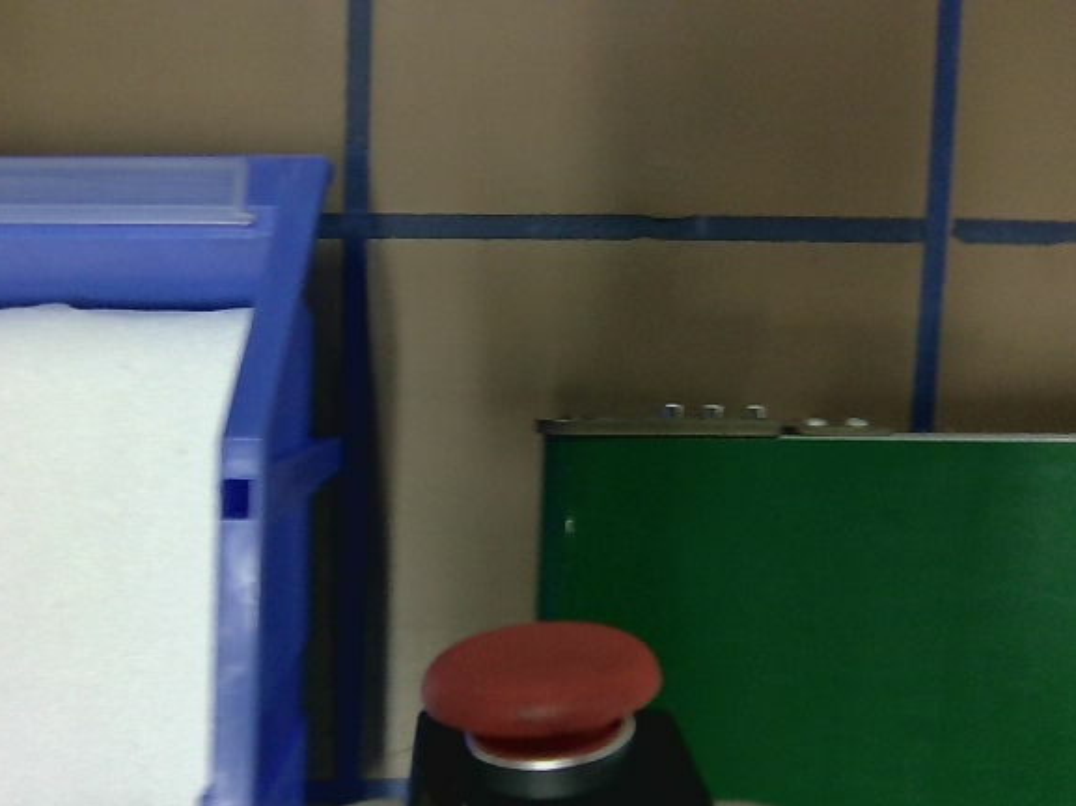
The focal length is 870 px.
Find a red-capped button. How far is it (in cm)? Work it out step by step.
Position in the image: (534, 689)
Edge pixels: (422, 694), (660, 681)
Apparent size = √((660 − 422)² + (694 − 681)²) = 238 px
Physical size ≈ 4.0 cm
Depth = focal length × physical size / apparent size = 870 × 4.0 / 238 = 14.6 cm
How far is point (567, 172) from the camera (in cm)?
36.8
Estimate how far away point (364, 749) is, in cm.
39.2
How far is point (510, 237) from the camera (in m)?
0.370
